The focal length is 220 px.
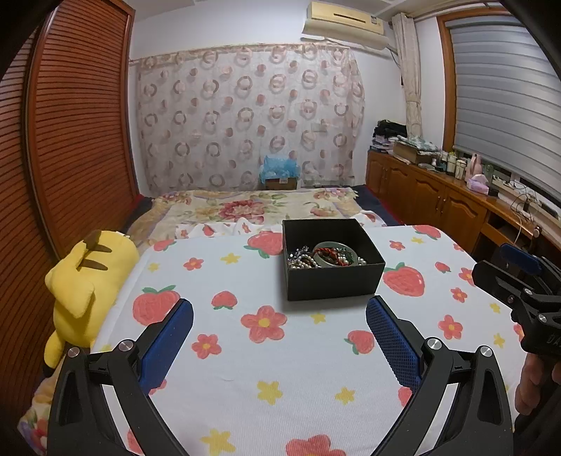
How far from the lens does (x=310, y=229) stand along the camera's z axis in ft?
1.170

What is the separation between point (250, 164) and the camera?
203.2 cm

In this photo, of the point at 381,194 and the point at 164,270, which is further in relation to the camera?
the point at 381,194

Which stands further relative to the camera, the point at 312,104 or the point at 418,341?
the point at 312,104

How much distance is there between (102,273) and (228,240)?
15.76 inches

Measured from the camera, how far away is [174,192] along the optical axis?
1.307 metres

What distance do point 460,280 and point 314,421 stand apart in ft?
1.109

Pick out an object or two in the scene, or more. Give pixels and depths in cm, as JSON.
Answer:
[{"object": "strawberry-and-flower sheet", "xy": [224, 354], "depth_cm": 20.8}]

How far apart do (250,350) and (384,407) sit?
0.158 metres

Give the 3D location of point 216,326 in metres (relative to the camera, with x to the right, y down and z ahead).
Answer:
(-0.078, 0.107, 0.242)

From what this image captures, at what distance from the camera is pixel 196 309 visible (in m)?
0.261

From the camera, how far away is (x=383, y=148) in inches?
72.97

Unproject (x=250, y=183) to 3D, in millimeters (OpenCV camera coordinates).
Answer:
(-299, -560, 2131)

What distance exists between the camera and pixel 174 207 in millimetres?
1157

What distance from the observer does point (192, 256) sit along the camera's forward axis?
364 mm

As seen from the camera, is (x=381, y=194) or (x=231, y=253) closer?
(x=231, y=253)

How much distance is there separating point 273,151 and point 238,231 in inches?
56.06

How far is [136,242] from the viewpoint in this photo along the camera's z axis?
78.4cm
